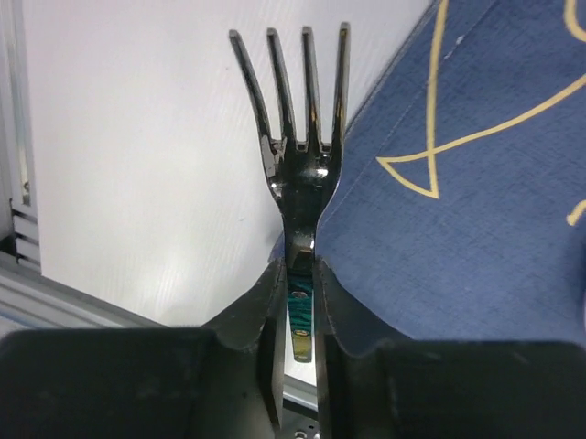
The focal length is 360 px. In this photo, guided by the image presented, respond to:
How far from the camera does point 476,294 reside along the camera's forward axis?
0.863 feet

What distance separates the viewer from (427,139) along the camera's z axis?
21.4 centimetres

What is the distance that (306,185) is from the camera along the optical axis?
125 mm

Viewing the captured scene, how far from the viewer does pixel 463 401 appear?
3.0 cm

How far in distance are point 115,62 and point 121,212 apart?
0.120m

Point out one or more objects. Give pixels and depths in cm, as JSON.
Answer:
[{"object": "fork", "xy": [302, 165], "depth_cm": 12.3}, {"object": "cloth", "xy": [458, 230], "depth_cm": 24.0}]

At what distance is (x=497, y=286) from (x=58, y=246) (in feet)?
1.238

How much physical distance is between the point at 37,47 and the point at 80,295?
0.244 m

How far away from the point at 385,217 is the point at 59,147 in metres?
0.251

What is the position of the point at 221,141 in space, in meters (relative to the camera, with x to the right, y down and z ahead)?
(-0.052, -0.054, 0.244)

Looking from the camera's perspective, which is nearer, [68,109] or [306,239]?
[306,239]

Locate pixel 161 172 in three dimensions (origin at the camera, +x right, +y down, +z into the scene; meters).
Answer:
(-0.102, -0.036, 0.267)

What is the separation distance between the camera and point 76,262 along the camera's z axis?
0.339m

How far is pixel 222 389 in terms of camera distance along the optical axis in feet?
0.156

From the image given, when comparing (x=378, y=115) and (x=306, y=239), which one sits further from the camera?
(x=378, y=115)

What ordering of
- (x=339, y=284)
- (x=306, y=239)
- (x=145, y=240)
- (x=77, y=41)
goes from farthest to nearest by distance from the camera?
(x=145, y=240), (x=77, y=41), (x=306, y=239), (x=339, y=284)

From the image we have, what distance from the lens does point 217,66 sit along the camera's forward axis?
8.59 inches

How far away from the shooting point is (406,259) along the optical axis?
0.853ft
